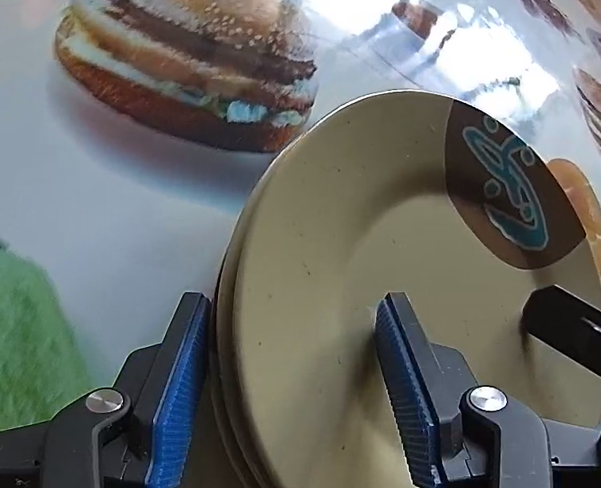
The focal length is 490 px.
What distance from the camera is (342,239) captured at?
0.415 ft

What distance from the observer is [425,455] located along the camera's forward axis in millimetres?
75

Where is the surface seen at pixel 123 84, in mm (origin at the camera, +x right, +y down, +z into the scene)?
(-55, -48, 138)

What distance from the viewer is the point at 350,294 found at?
0.413 ft

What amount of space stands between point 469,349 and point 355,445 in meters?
0.053

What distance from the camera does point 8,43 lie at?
123 millimetres

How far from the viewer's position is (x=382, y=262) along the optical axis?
0.135 metres

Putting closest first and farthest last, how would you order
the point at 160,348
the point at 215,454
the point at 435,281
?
the point at 160,348, the point at 215,454, the point at 435,281

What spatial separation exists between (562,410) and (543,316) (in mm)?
37

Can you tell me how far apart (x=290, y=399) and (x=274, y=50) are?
0.408 feet

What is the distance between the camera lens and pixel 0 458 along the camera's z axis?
66mm

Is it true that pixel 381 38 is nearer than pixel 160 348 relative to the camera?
No

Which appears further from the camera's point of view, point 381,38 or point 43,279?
point 381,38

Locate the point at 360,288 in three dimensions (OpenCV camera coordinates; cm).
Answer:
(1.6, 1.2, 12.8)

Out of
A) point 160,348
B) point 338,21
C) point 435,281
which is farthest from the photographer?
point 338,21

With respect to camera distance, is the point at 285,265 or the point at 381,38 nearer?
the point at 285,265

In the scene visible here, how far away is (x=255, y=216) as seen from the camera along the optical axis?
0.109 meters

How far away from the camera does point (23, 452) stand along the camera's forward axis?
69 mm

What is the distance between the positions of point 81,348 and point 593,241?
0.255m

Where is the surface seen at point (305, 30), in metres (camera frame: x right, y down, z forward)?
(0.002, -0.084, 0.181)

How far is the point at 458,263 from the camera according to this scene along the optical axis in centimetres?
14.9

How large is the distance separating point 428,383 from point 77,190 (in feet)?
0.330

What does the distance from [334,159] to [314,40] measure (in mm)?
81
